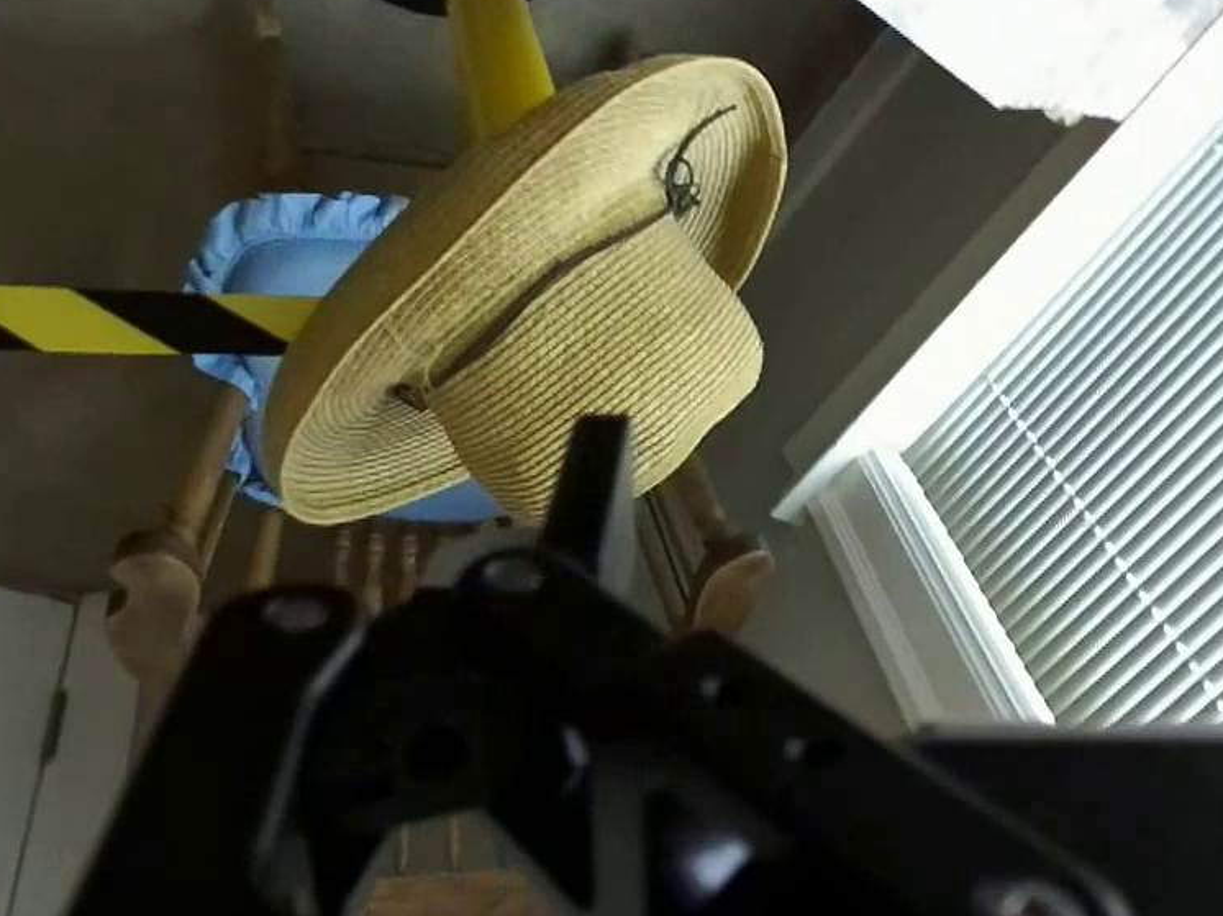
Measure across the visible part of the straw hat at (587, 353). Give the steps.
Actual size ≈ 16.4 cm
Edge pixels: (419, 194), (690, 451)
Size in pixels = √((690 - 419)² + (451 - 194)²) = 373 px
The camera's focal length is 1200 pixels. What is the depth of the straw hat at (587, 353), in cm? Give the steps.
Distance = focal length × actual size / size in pixels = 1200 × 16.4 / 373 = 52.8 cm
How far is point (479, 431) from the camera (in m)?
0.527
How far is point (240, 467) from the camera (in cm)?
116.4
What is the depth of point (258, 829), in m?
0.083
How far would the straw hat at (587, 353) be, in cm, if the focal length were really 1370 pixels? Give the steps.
Distance = focal length × actual size / size in pixels = 1370 × 16.4 / 373 = 60.2 cm
